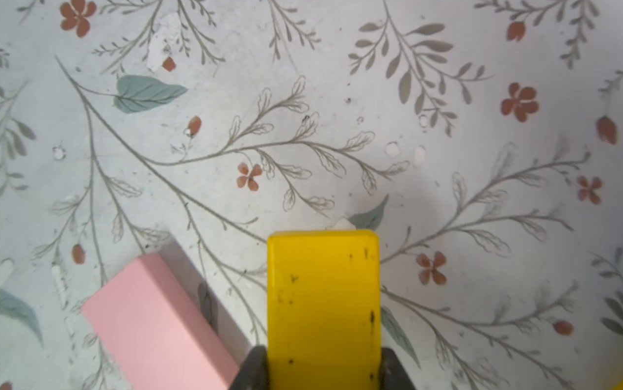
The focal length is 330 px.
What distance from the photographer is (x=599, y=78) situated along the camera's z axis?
0.469ft

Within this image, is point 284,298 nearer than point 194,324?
Yes

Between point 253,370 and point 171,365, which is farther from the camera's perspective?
point 171,365

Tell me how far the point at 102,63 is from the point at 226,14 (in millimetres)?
61

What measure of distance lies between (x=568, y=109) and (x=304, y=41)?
0.12 metres

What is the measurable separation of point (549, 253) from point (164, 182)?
6.68 inches

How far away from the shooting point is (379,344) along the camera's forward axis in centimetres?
8.5

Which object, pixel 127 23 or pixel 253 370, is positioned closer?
pixel 253 370

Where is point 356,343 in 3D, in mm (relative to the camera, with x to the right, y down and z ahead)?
(12, 35, 85)

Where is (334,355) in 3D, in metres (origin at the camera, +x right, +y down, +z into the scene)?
(0.006, 0.038, 0.085)

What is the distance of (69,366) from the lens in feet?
0.48

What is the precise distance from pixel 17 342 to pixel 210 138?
11.4 cm

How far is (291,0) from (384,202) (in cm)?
9.8

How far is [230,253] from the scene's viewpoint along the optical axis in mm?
145

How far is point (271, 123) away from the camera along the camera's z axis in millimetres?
149

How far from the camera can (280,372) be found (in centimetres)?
8.6

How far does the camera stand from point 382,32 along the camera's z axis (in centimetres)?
15.0

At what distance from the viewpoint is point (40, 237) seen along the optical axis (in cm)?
15.0

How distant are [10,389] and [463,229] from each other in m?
0.20

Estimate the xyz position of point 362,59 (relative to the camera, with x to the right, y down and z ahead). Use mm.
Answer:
(24, -58, 149)

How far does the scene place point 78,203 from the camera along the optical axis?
15.0 cm
